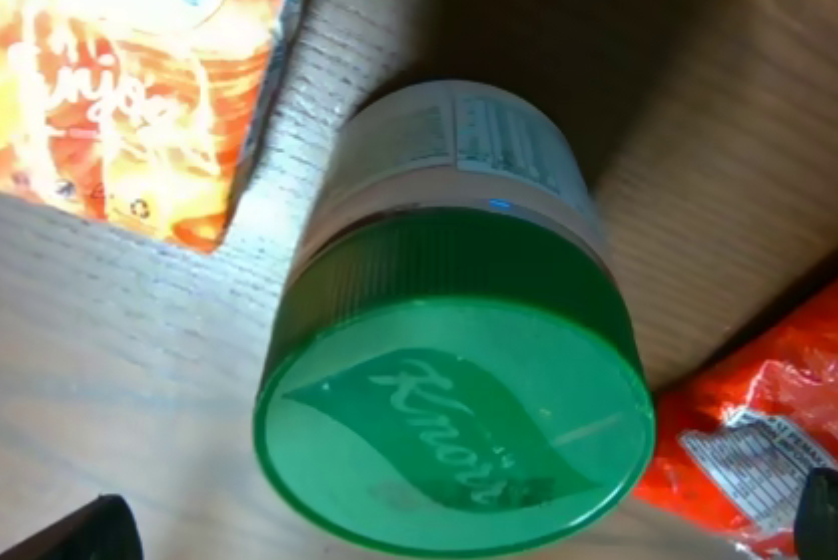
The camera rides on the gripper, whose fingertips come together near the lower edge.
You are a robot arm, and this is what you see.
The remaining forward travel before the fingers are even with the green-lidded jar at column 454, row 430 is 0.6 in.
